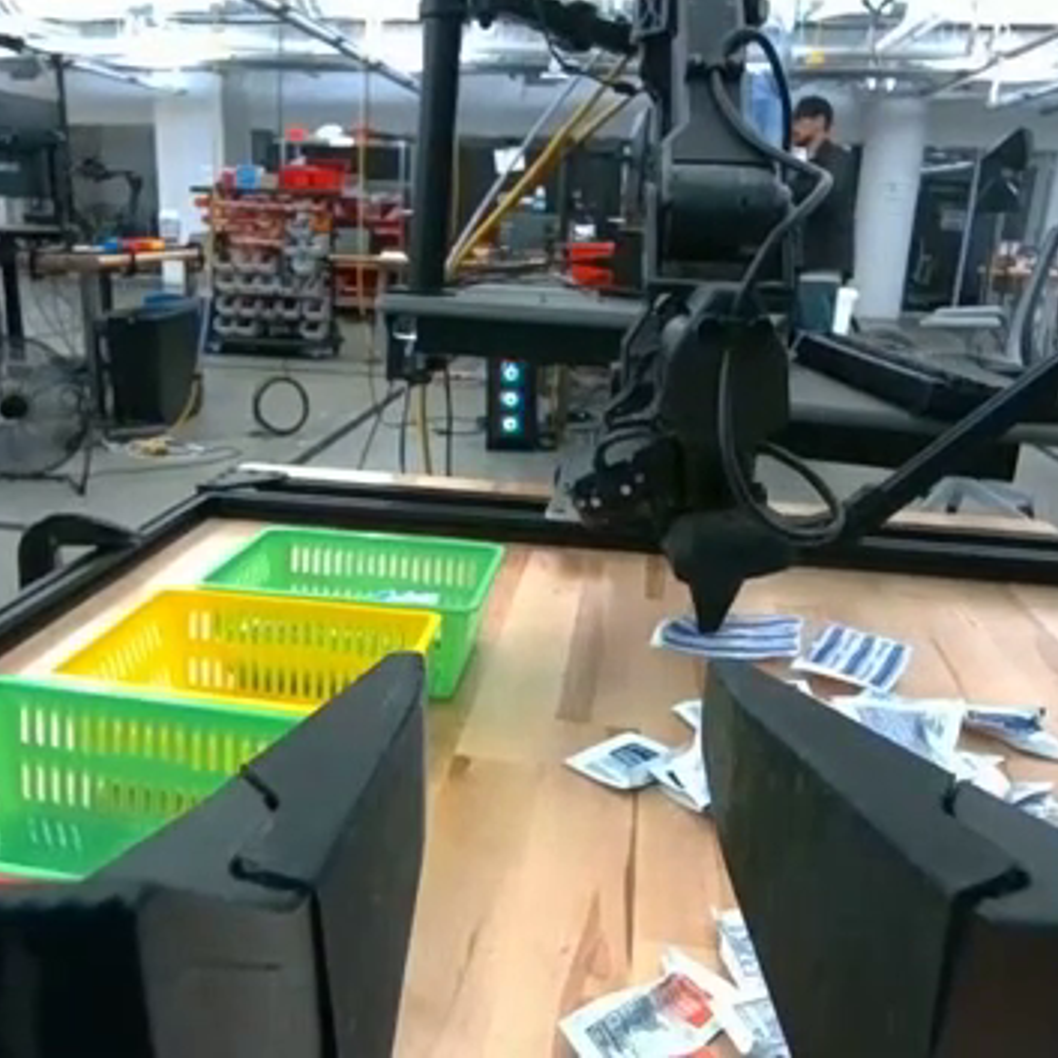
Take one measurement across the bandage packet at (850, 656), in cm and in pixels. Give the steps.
Physical span ~ 5.3 cm
Endpoints: (813, 646), (902, 670)
Span in the image = sqrt((902 - 813)**2 + (670 - 646)**2) = 92 px
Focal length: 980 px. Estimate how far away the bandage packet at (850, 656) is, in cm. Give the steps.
Depth = focal length * physical span / span in the image = 980 * 5.3 / 92 = 56.5 cm
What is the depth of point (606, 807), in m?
0.431
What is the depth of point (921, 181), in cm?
406.3
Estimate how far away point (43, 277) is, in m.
3.892
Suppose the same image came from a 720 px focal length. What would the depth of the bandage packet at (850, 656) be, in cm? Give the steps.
Depth = focal length * physical span / span in the image = 720 * 5.3 / 92 = 41.5 cm
